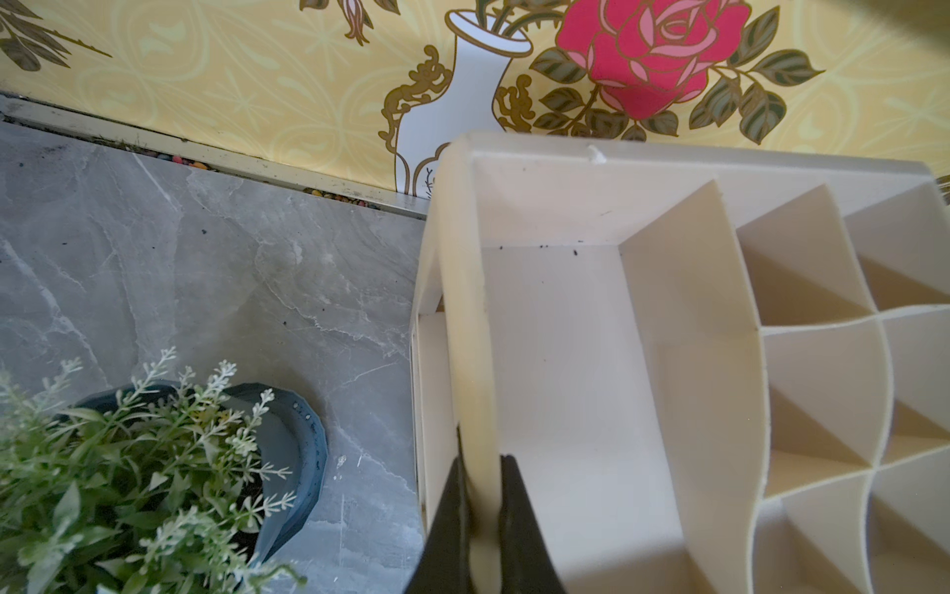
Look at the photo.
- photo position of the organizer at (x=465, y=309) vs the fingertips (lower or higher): Higher.
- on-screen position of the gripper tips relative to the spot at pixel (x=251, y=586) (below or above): Above.
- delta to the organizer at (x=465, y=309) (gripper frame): Left by 0 centimeters / up by 4 centimeters / forward by 1 centimeter.
